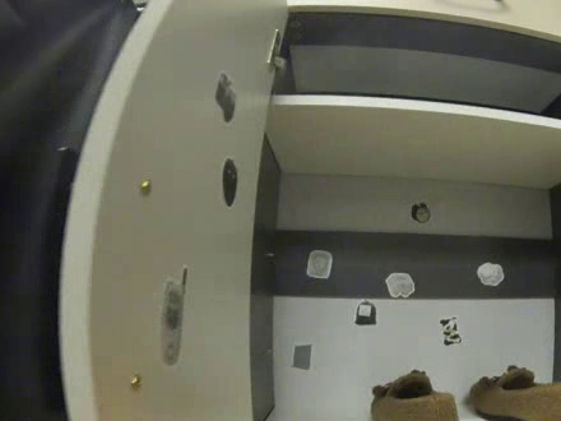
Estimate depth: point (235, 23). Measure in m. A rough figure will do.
0.29 meters
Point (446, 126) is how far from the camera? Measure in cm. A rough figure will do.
47 centimeters
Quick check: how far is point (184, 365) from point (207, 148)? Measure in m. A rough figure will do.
0.15 meters
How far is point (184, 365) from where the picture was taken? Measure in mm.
211 millimeters
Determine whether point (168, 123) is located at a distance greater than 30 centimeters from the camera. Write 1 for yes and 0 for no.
0
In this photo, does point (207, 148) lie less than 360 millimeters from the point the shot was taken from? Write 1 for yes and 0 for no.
1
